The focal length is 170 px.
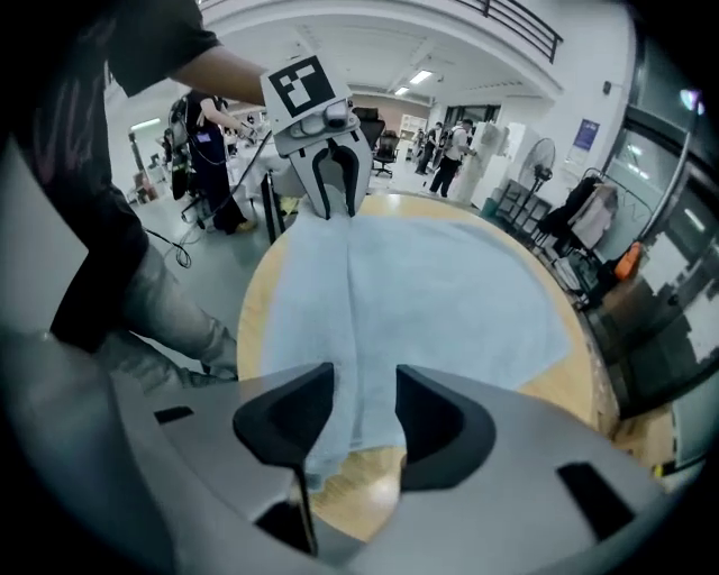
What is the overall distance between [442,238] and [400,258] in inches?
4.39

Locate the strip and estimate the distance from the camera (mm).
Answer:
(336, 327), 149 mm

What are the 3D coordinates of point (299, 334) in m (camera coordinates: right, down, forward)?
(-0.057, 0.044, 0.137)

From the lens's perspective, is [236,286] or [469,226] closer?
[469,226]

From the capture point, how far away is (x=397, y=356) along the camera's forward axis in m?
0.146

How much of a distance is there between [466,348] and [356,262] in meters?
0.161

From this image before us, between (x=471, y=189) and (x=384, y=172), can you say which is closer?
(x=471, y=189)

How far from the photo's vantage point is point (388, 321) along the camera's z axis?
16.8cm

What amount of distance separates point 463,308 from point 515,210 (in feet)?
11.211

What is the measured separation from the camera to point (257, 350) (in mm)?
125

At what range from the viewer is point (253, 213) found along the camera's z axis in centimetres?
161.2

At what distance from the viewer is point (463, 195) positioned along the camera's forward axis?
3075 mm

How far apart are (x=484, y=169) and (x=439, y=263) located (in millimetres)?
3677

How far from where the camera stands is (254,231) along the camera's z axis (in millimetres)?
1424

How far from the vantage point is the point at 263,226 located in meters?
1.487

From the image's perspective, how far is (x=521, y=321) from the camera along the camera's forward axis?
187 mm

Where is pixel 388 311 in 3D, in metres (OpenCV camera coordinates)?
(0.023, 0.030, 0.175)

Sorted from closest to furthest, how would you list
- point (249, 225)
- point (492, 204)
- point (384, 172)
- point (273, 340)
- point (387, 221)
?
point (273, 340) → point (387, 221) → point (249, 225) → point (492, 204) → point (384, 172)
